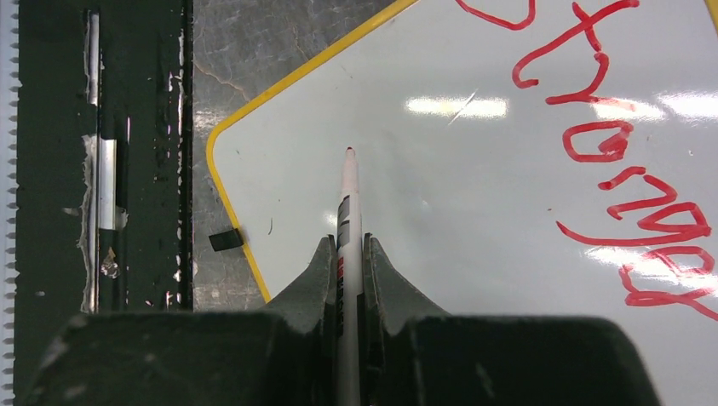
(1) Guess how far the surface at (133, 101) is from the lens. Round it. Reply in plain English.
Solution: The camera is separated from the surface at (133, 101) by 29 centimetres.
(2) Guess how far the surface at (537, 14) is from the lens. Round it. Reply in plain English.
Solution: The camera is separated from the surface at (537, 14) by 16 centimetres.
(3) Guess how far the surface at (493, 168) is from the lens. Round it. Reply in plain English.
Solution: The camera is separated from the surface at (493, 168) by 18 centimetres.
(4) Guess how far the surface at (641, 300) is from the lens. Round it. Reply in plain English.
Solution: The camera is separated from the surface at (641, 300) by 16 centimetres.
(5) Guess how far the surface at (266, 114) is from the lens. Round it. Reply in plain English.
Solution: The camera is separated from the surface at (266, 114) by 23 centimetres.
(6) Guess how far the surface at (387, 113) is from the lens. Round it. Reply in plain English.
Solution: The camera is separated from the surface at (387, 113) by 20 centimetres.
